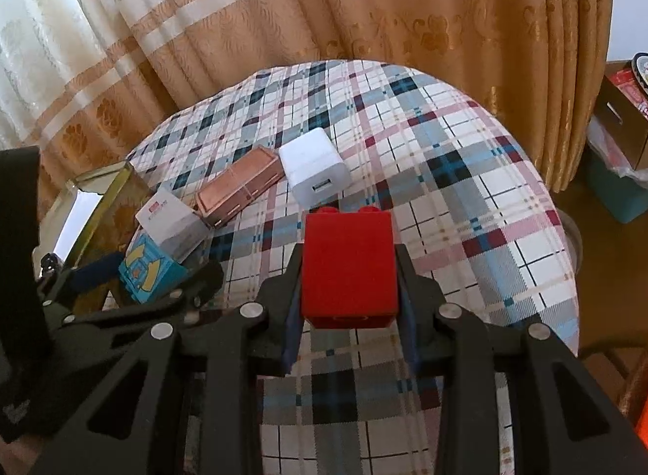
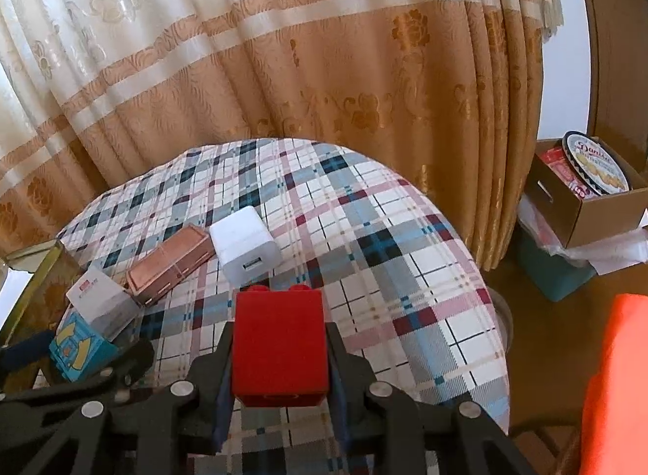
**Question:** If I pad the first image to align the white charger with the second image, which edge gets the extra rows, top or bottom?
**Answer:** top

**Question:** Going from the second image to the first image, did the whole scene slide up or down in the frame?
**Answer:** up

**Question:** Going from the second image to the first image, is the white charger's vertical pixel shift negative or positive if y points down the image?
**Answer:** negative

